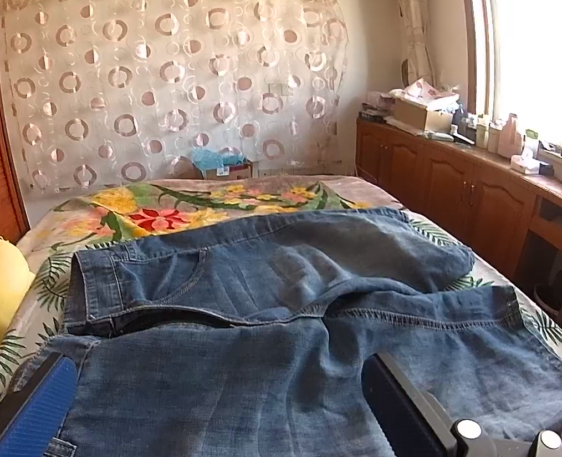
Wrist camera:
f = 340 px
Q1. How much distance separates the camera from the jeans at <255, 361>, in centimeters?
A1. ~23.3 cm.

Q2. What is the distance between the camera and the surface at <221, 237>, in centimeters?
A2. ~47.1 cm.

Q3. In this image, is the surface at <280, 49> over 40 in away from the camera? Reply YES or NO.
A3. YES.

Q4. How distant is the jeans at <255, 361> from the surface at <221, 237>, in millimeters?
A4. ~260 mm.

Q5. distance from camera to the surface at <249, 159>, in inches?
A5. ~85.2 in.

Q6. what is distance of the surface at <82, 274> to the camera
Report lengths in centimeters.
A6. ~36.2 cm.

